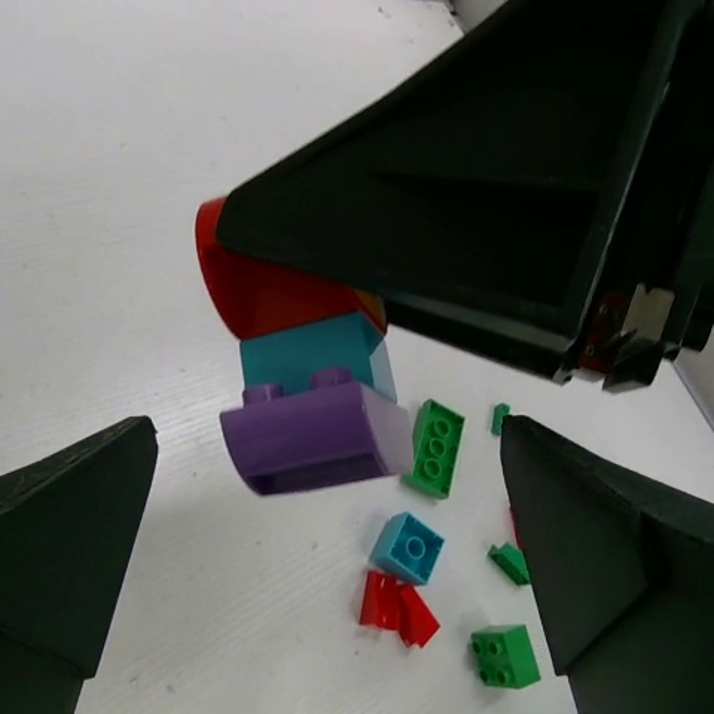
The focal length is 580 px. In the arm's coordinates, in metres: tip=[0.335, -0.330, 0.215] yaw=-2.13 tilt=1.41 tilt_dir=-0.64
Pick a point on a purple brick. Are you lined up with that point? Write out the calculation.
Purple brick: at (330, 435)
Going straight down, the gripper lands at: (323, 428)
Offset right in the image ~ -0.010 m
Offset up in the image ~ -0.014 m
Image right, in the arm's axes = (cos(yaw), sin(yaw)) = (cos(-2.13), sin(-2.13)) = (-0.531, -0.848)
Image up, in the arm's axes = (-sin(yaw), cos(yaw)) = (0.848, -0.531)
Move = offset right * image right + offset up * image up = -0.010 * (-0.531, -0.848) + (-0.014) * (0.848, -0.531) = (-0.007, 0.016) m
New position = tip + move = (0.335, -0.330) + (-0.007, 0.016) = (0.328, -0.314) m
Length of the move = sqrt((-0.007)**2 + 0.016**2) = 0.017 m
Lined up (within 0.02 m)? 0.017 < 0.02, so yes
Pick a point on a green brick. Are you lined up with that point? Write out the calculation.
Green brick: at (436, 435)
Going straight down, the gripper lands at: (323, 428)
Offset right in the image ~ 0.169 m
Offset up in the image ~ 0.095 m
Image right, in the arm's axes = (cos(yaw), sin(yaw)) = (cos(-2.13), sin(-2.13)) = (-0.531, -0.848)
Image up, in the arm's axes = (-sin(yaw), cos(yaw)) = (0.848, -0.531)
Move = offset right * image right + offset up * image up = 0.169 * (-0.531, -0.848) + 0.095 * (0.848, -0.531) = (-0.009, -0.194) m
New position = tip + move = (0.335, -0.330) + (-0.009, -0.194) = (0.326, -0.524) m
Length of the move = sqrt((-0.009)**2 + (-0.194)**2) = 0.194 m
Lined up (within 0.02 m)? 0.194 >= 0.02, so no
